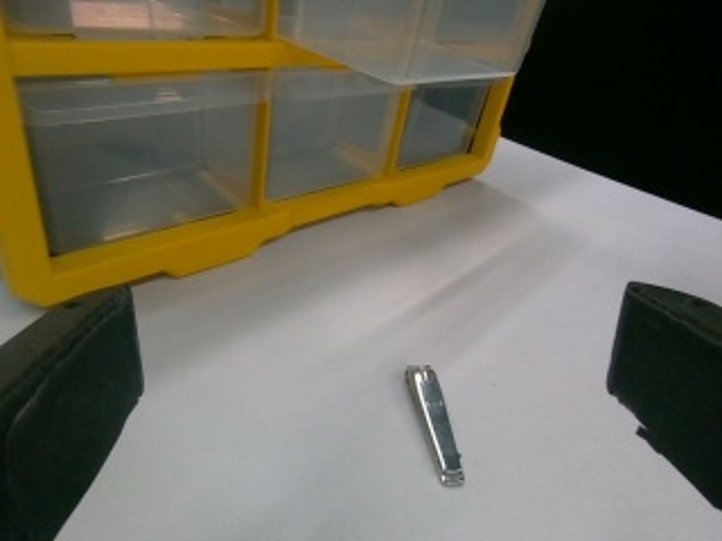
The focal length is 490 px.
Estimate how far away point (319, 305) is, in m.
0.274
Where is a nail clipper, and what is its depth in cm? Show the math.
Position in the image: (434, 422)
Edges: (416, 366), (456, 485)
Apparent span = √((456 - 416)² + (485 - 366)²) = 126 px
True span ≈ 5.6 cm
Depth = focal length × true span / apparent span = 490 × 5.6 / 126 = 21.8 cm
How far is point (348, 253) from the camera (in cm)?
32.5
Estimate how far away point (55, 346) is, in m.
0.068
